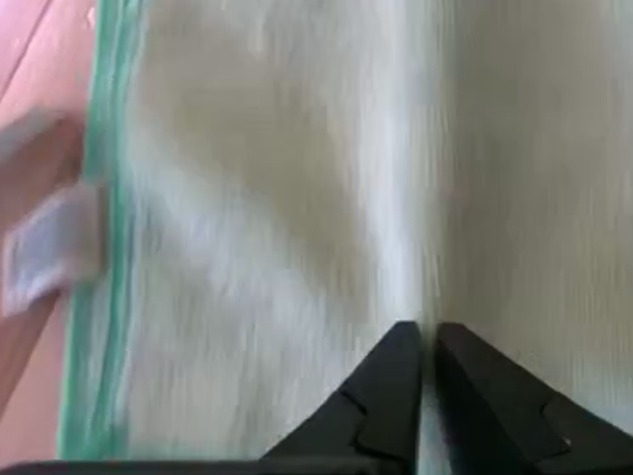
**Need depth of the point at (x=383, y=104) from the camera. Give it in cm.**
About 13.8 cm

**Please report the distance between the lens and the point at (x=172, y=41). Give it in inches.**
About 6.1 in

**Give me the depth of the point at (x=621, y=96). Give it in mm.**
About 127 mm

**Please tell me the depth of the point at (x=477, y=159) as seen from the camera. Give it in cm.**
About 13.0 cm

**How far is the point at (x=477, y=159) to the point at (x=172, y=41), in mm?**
About 88 mm

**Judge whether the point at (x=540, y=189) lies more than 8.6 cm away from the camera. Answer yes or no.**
Yes

